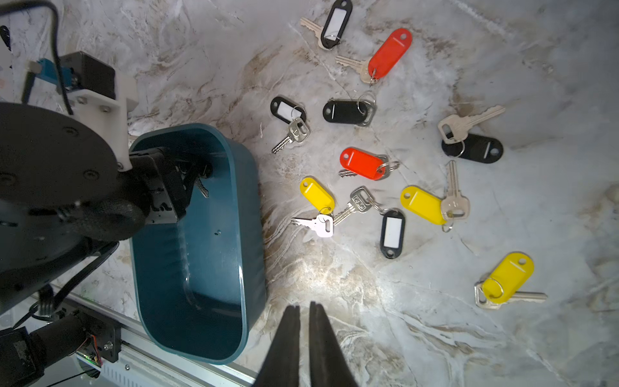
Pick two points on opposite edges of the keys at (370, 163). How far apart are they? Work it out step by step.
True size ≈ 5.9 cm
Endpoints: (339, 160), (396, 167)
Size in pixels = √((396 − 339)² + (167 − 160)²) = 57 px
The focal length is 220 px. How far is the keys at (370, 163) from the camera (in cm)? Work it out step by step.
Distance = focal length × true size ÷ size in pixels = 220 × 5.9 ÷ 57 = 22.8 cm
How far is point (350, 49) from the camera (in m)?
0.232
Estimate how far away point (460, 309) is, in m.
0.213
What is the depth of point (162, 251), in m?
0.302
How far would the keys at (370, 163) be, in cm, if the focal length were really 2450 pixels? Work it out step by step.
Distance = focal length × true size ÷ size in pixels = 2450 × 5.9 ÷ 57 = 253.6 cm
